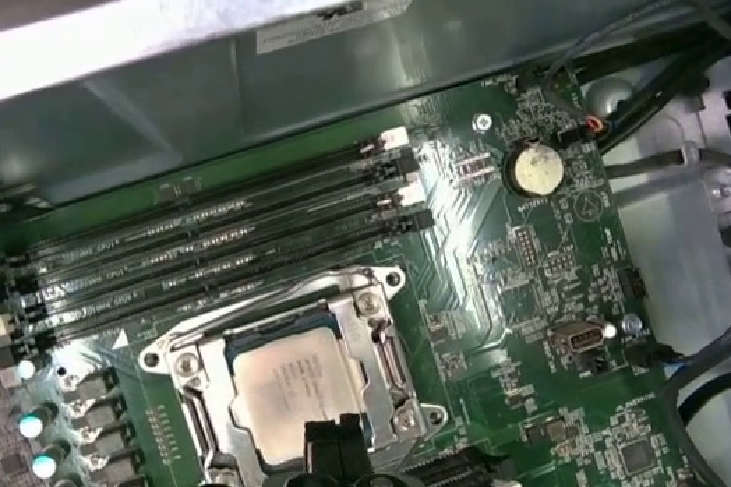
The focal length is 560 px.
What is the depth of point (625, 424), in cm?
22.1
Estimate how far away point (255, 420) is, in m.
0.199
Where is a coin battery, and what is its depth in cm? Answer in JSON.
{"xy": [536, 170], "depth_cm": 21.1}
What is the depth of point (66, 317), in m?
0.197
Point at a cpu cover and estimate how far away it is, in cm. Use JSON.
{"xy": [388, 345], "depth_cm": 20.4}
